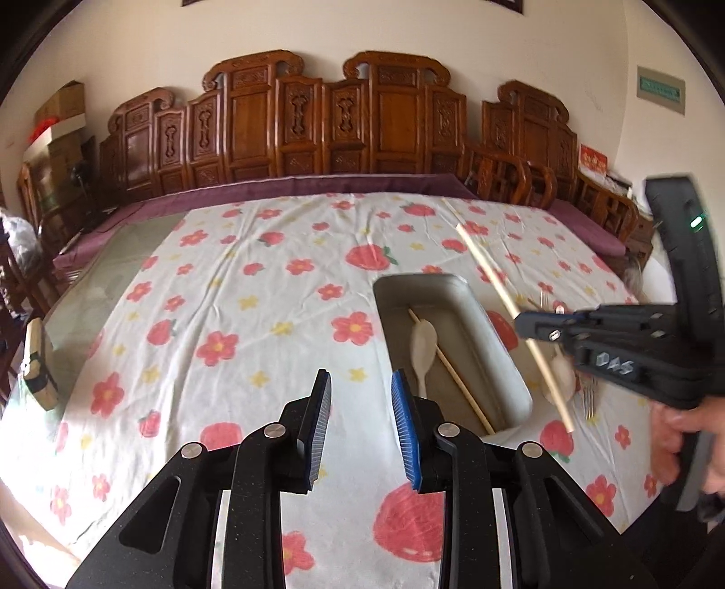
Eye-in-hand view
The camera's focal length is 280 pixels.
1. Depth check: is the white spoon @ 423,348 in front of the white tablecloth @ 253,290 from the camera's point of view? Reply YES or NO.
YES
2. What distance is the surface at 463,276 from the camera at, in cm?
43.1 centimetres
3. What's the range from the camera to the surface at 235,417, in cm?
24.4 centimetres
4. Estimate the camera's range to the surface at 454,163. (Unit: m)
1.205 metres
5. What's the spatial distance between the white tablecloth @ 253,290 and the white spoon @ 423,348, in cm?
25.4 centimetres
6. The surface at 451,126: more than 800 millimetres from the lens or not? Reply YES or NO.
YES
